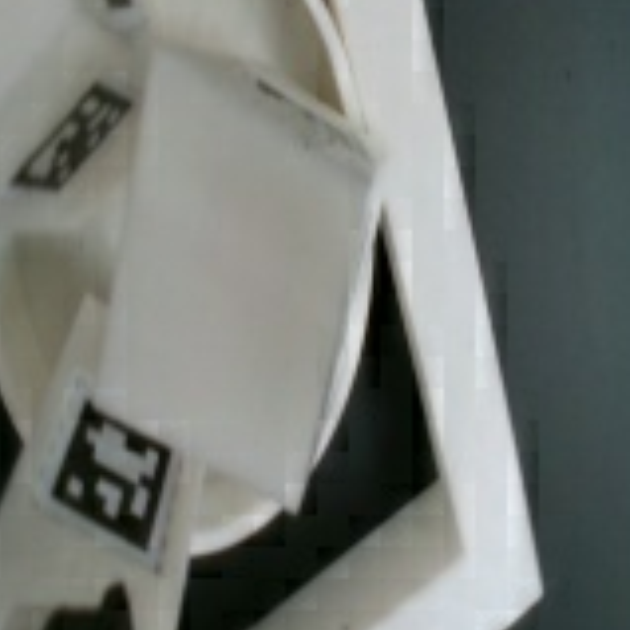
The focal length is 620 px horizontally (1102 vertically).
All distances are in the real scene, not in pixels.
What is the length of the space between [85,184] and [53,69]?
0.052 m

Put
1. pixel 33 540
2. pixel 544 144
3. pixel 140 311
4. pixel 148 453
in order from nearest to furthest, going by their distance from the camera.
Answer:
pixel 140 311
pixel 33 540
pixel 148 453
pixel 544 144

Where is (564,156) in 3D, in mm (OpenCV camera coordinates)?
(81, -29, 199)

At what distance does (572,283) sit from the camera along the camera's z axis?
8.13 inches

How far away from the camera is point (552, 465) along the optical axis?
0.712 ft

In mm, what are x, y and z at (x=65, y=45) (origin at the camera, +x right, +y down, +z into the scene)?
(-37, -23, 97)

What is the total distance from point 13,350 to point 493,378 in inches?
5.18

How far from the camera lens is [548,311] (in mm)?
207

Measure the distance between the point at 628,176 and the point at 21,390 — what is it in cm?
18.7

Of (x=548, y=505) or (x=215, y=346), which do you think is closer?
(x=215, y=346)

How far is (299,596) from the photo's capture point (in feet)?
0.705

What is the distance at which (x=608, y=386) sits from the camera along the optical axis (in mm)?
214

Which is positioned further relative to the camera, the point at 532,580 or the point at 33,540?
the point at 532,580

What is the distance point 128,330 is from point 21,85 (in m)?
0.025

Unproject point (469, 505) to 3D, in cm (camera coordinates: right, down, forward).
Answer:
(4.6, 3.2, 18.3)

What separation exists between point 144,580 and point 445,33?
0.407ft

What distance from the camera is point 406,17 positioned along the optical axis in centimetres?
15.8

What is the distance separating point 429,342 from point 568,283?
0.063m

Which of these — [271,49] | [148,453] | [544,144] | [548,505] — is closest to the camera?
[148,453]

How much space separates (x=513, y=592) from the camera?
19.0 cm

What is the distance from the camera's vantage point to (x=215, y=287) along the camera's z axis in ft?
0.332

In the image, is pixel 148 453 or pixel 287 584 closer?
pixel 148 453

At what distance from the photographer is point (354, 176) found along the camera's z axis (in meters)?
0.100
